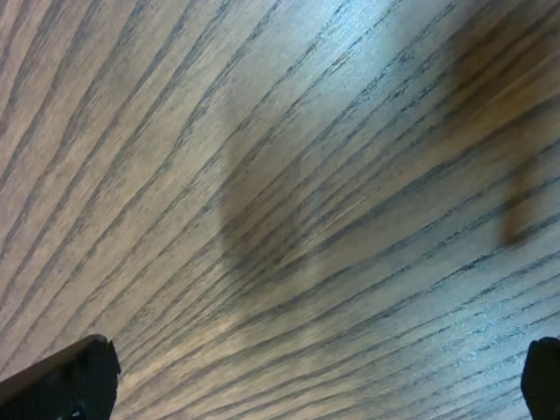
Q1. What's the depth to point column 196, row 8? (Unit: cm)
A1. It's 11.5cm away.

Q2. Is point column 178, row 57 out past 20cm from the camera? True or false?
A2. False

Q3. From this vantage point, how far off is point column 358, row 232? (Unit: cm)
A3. That's 12.5cm.

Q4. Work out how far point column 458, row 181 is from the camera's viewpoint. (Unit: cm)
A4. The depth is 10.9cm.

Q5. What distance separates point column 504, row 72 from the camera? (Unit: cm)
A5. About 9.6cm from the camera.

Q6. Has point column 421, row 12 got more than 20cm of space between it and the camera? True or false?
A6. False

